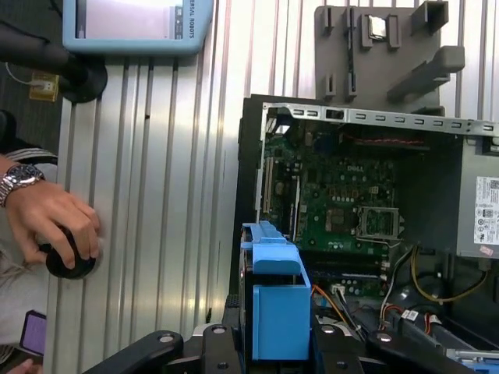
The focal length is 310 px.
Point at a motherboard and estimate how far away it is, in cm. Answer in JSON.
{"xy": [331, 202], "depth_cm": 48.9}
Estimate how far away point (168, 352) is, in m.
0.099
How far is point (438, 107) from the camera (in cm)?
47.2
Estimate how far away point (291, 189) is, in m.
0.419
